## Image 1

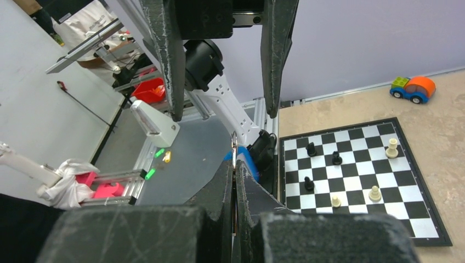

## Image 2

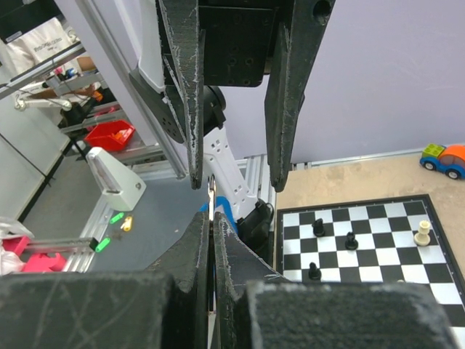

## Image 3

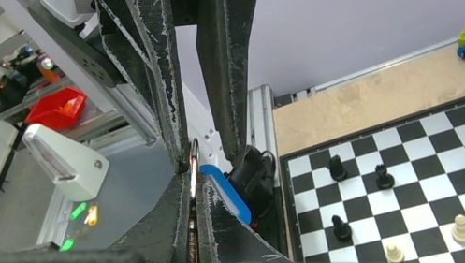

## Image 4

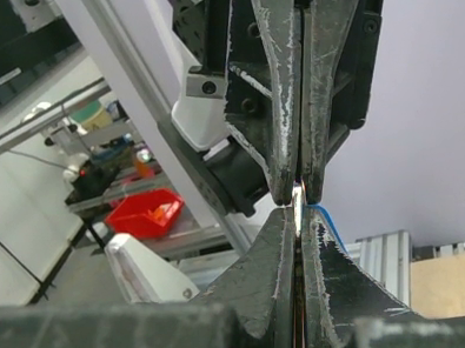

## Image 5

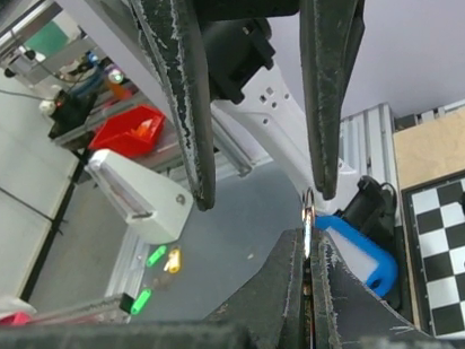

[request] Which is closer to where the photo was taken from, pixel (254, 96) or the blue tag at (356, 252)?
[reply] Pixel (254, 96) is closer to the camera.
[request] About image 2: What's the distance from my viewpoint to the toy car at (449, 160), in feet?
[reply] Estimated at 2 ft.
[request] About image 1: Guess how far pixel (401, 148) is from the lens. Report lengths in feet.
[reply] Close to 2 ft.
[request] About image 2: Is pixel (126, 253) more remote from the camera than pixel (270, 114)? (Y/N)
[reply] Y
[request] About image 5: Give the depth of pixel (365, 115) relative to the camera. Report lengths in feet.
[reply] 3 ft from the camera.
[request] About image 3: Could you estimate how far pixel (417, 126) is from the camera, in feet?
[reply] Depth: 2 ft.
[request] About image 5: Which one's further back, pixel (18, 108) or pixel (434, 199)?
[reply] Pixel (18, 108) is further away.
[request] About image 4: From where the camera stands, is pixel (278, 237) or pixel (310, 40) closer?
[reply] Going with pixel (278, 237).
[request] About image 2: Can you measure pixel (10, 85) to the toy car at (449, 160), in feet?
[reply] My estimate is 4 ft.
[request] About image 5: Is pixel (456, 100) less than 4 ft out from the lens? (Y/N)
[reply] Y
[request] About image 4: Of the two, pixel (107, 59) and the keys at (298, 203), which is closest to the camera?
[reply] The closer one is the keys at (298, 203).
